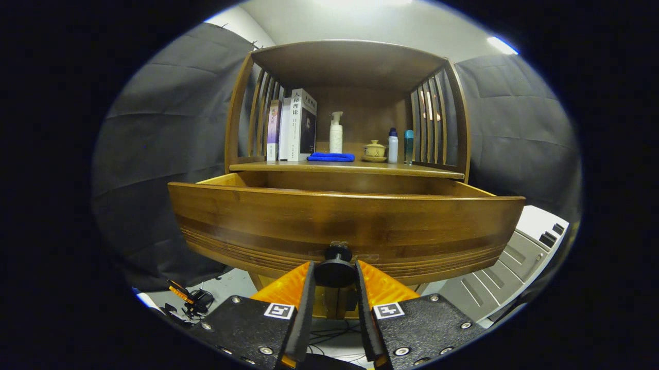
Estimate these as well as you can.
Tell me how far it is between the lidded tea bowl seen at (374, 150) and the point at (279, 296).
Answer: ~52.3 cm
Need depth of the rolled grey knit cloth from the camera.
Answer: I don't see any rolled grey knit cloth in this image.
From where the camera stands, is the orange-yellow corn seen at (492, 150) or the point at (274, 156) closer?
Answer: This photo doesn't show any orange-yellow corn.
Check whether the camera can see a folded blue cloth. Answer yes or no.
Answer: yes
How far away from the viewer does the wooden drawer seen at (345, 226) sit?
Answer: About 14.1 cm.
